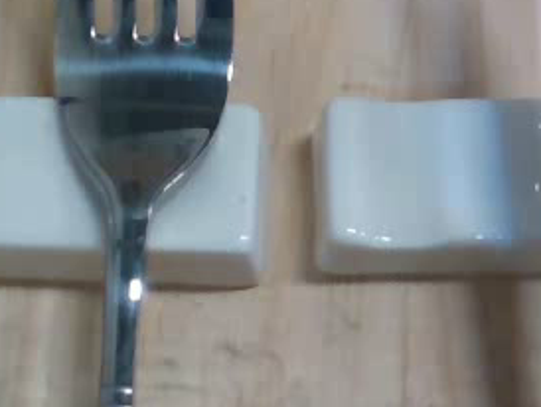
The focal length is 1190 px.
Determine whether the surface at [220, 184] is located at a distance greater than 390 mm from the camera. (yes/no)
No.
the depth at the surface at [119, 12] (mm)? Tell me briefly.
In this image, the depth of the surface at [119, 12] is roughly 233 mm.
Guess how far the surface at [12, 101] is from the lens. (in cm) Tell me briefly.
The depth of the surface at [12, 101] is 23.5 cm.
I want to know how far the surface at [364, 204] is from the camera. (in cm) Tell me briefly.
The surface at [364, 204] is at a depth of 22.9 cm.
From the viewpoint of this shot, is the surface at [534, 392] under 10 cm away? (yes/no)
No.
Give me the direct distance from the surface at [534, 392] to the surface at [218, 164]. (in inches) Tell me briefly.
As the crow flies, the surface at [534, 392] to the surface at [218, 164] is 3.0 in.
